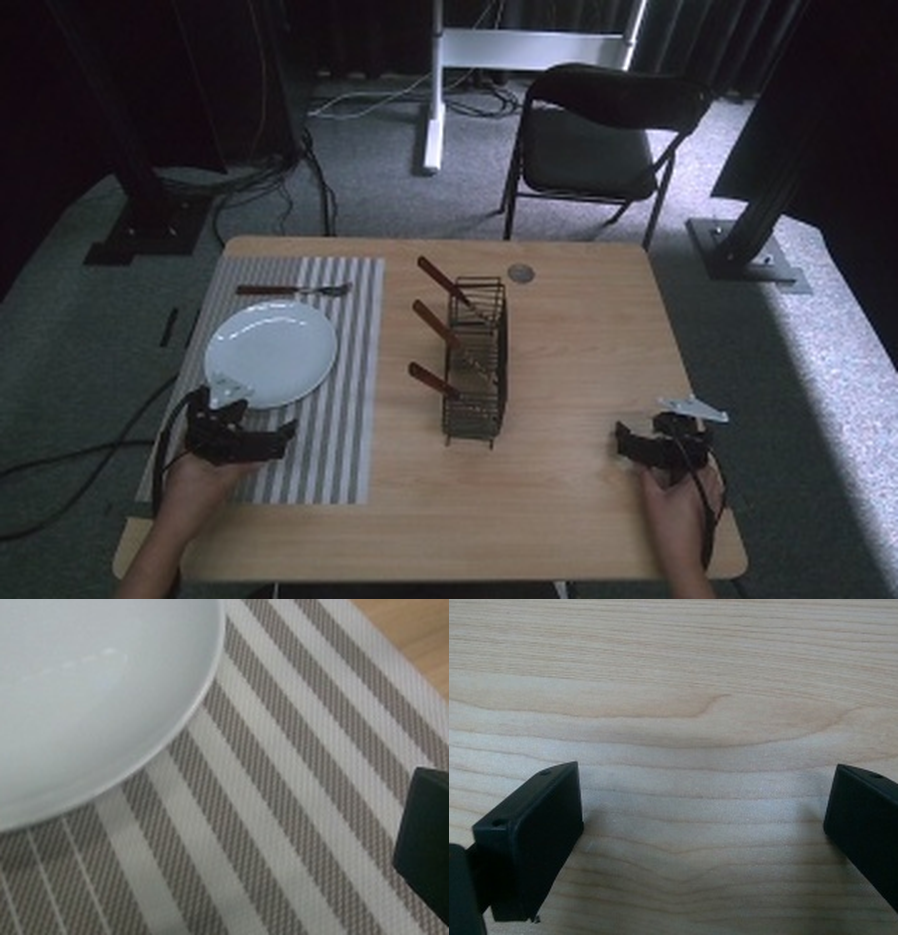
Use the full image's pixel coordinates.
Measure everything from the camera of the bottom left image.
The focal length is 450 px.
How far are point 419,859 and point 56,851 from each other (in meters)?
0.108

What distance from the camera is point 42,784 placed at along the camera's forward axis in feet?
0.469

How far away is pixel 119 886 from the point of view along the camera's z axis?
0.467ft

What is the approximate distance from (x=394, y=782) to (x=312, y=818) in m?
0.037

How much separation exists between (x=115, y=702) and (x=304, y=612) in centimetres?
10.3

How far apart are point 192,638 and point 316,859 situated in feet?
0.321

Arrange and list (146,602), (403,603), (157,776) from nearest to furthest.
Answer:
(157,776)
(146,602)
(403,603)

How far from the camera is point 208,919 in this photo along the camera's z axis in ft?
0.468

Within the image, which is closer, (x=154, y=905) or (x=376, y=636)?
(x=154, y=905)

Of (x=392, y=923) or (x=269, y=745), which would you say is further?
(x=269, y=745)

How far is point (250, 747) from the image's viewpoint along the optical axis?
177 mm

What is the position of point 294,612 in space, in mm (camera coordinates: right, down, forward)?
(31, -72, 217)

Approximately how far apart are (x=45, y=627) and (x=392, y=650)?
0.155m

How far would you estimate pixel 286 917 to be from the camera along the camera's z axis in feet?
0.484

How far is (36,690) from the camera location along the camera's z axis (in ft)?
0.563

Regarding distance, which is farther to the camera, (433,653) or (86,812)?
(433,653)

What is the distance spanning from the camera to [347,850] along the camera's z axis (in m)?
0.163

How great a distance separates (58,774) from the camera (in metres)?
0.147

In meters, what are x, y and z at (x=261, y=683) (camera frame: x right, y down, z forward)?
(0.015, -0.035, 0.193)

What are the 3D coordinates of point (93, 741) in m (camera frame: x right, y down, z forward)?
(-0.049, -0.009, 0.160)

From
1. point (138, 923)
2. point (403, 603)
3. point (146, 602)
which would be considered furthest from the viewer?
point (403, 603)

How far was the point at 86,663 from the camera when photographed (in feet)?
0.597

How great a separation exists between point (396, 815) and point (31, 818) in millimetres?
128
